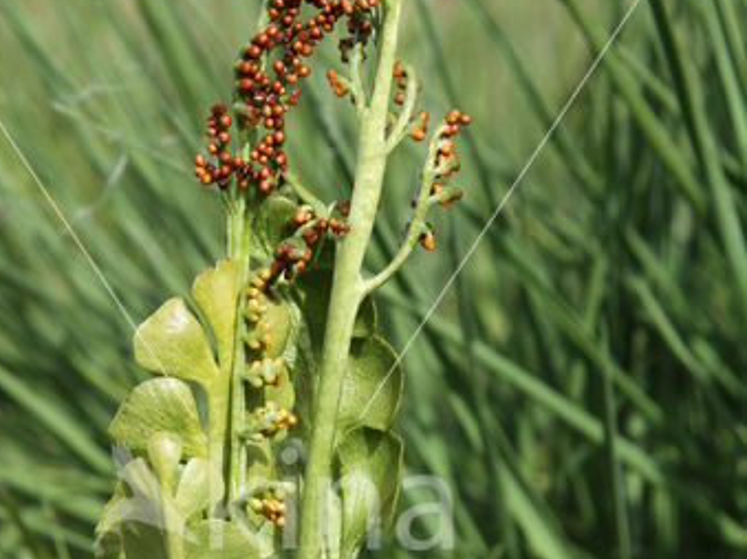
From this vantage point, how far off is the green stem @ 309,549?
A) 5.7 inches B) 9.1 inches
B
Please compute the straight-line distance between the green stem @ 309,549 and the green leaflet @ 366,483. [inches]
0.4 inches
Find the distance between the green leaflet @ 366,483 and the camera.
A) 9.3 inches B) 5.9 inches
A
